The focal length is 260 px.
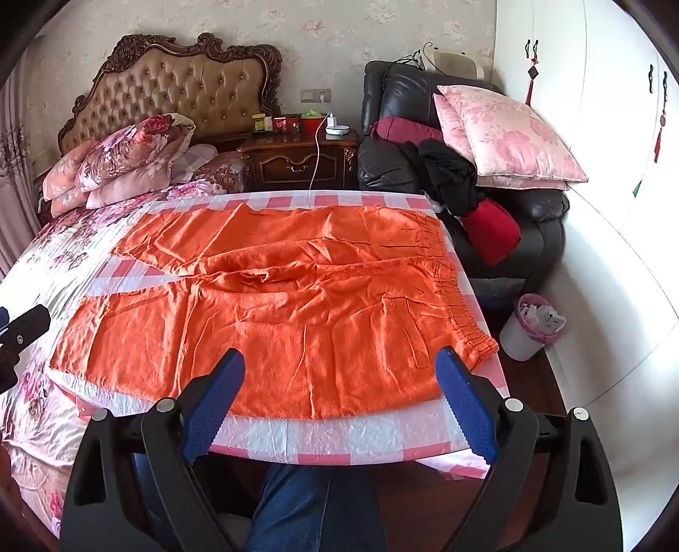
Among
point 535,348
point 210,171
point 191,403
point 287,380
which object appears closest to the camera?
point 191,403

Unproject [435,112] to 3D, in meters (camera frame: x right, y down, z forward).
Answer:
(0.421, -0.757, 0.942)

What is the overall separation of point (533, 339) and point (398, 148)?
0.906 metres

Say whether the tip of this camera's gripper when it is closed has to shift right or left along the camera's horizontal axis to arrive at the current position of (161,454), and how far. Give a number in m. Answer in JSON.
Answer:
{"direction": "left", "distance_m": 0.050}

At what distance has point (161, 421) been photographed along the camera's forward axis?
58 mm

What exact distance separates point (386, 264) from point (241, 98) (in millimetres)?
1390

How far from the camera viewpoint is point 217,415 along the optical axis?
81 mm

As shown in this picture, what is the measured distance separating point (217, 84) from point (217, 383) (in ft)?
5.362

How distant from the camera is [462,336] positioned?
316 millimetres

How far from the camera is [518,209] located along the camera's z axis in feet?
2.752

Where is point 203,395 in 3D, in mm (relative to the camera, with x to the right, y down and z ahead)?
(-47, 39, 75)

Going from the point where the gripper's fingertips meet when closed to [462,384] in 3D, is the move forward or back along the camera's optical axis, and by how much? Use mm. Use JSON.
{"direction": "back", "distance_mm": 45}

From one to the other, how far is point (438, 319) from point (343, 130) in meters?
1.112

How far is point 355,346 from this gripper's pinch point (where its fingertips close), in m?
0.193

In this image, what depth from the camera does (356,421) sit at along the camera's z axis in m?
0.257

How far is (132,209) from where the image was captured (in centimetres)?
87.0

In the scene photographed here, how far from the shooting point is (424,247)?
45.1cm

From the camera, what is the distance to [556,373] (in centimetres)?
79.8

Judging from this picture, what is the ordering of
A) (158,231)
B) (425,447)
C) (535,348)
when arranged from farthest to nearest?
(535,348), (158,231), (425,447)

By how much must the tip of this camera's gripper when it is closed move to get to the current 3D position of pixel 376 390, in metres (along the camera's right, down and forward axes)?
(0.037, 0.084, 0.144)

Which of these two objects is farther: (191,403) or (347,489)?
(347,489)

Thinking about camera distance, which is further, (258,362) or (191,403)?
(258,362)

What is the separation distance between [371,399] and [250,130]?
1.521 m

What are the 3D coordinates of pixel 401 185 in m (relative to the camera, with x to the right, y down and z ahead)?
(0.187, -0.299, 0.764)

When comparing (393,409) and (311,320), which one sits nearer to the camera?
(393,409)

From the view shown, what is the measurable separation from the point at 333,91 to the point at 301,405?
1.541 m

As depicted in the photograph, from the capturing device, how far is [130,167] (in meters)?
0.838
